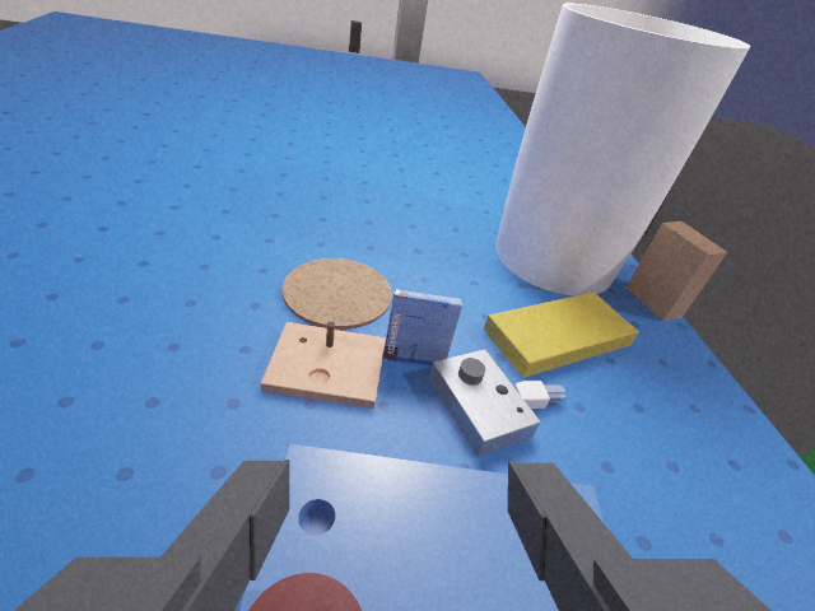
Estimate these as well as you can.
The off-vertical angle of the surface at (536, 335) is 90°.
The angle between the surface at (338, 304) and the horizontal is 0°.
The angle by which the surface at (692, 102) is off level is 89°.
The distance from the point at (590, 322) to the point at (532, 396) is 4.2 in.
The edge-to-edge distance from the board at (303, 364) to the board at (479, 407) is 1.4 in.
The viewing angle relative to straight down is 51°.
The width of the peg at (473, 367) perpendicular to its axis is 0.7 in.
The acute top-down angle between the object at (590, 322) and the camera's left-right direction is 26°.
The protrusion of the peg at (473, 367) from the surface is 0.3 in.
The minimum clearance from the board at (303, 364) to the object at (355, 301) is 0.3 in.
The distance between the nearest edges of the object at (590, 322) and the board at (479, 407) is 1.0 in.
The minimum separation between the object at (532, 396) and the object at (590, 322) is 0.5 in.
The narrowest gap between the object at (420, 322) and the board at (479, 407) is 0.2 in.
